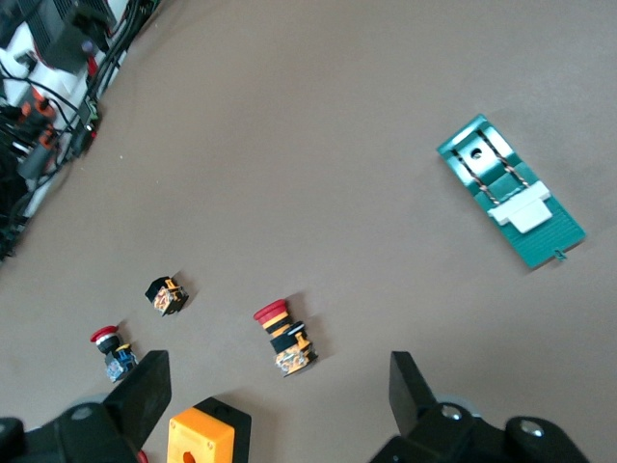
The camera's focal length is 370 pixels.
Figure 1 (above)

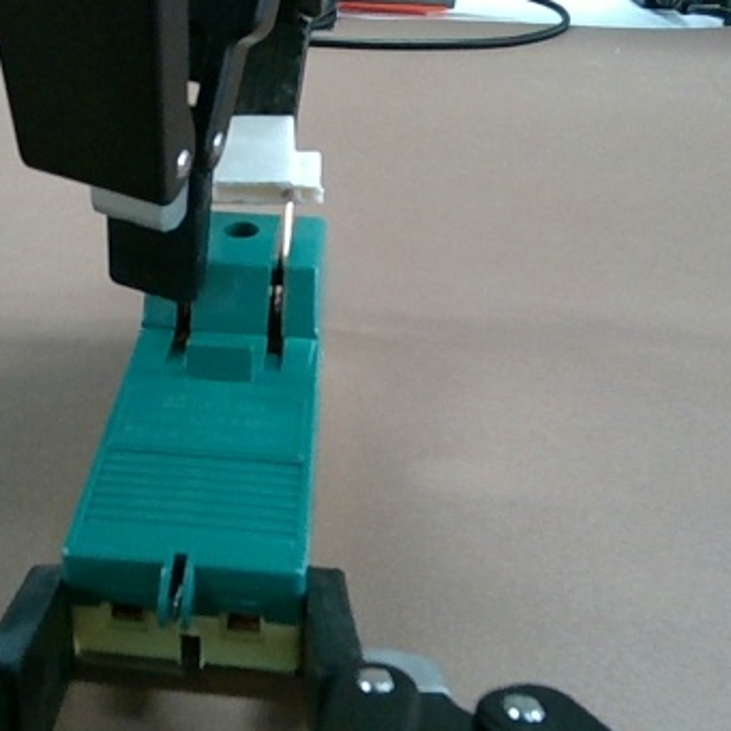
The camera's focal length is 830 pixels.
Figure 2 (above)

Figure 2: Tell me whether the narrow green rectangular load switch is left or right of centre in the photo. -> left
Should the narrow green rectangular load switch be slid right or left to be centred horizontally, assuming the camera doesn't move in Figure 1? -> left
